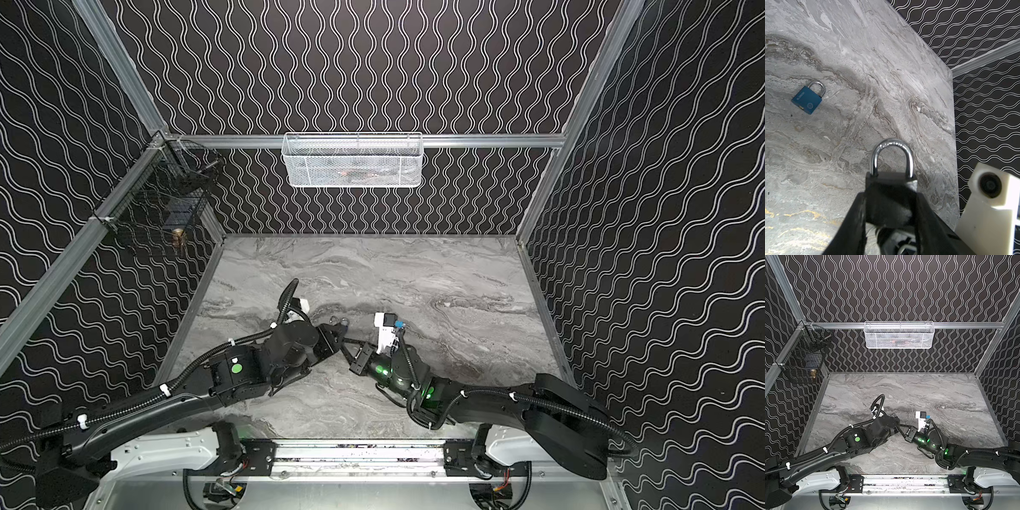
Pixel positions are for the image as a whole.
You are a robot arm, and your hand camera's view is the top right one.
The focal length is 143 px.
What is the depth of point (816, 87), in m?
0.284
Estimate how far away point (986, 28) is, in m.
0.593
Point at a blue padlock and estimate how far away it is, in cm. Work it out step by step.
Location: (808, 99)
Edges: (800, 108), (821, 82)
Apparent size = sqrt((821 - 800)^2 + (108 - 82)^2) = 33 px
Actual size: about 6.4 cm
Depth = focal length * actual size / apparent size = 143 * 6.4 / 33 = 27.7 cm
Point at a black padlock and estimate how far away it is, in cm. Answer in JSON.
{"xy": [890, 176], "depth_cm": 8.8}
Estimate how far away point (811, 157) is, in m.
0.259
